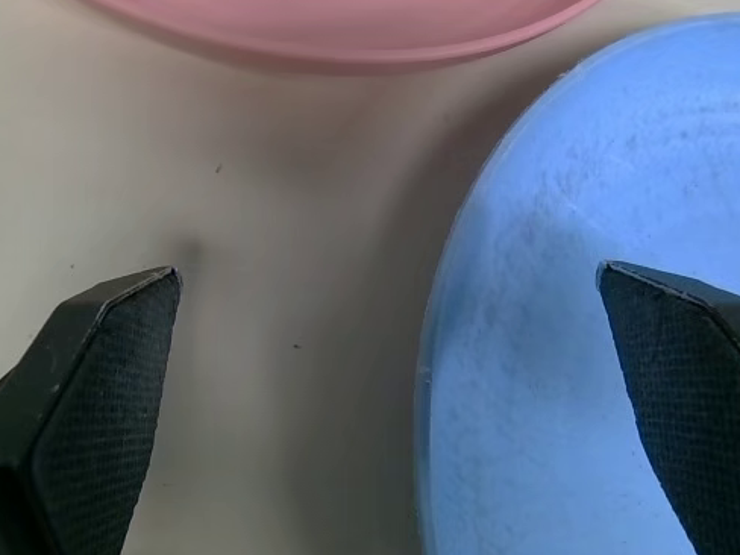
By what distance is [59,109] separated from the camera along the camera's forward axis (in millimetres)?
120

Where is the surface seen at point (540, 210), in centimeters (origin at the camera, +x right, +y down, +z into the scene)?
(3.7, -1.5, 13.1)

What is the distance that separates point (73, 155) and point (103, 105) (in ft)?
0.043

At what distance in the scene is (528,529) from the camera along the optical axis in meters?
0.115

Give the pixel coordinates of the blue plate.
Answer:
(608,344)

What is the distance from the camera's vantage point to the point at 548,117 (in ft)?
0.427

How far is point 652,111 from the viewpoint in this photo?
143mm

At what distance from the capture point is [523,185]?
0.129 m

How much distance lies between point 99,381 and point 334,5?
0.106 meters

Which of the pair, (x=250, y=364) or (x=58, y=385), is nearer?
(x=58, y=385)

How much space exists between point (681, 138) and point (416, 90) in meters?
0.065

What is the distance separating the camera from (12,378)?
0.206 ft

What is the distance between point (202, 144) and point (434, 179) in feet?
0.174

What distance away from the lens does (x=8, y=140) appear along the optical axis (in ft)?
0.378

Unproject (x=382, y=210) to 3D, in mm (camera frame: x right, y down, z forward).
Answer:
(3, -15, 133)

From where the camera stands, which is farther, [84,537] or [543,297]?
[543,297]

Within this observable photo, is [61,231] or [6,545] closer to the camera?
[6,545]

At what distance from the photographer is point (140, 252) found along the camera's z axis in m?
0.116
